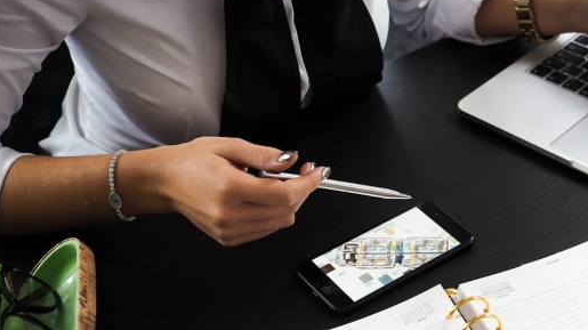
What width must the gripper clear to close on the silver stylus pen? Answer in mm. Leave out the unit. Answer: 7
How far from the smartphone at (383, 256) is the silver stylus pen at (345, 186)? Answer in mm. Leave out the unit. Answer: 62
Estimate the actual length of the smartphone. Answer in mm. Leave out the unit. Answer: 126
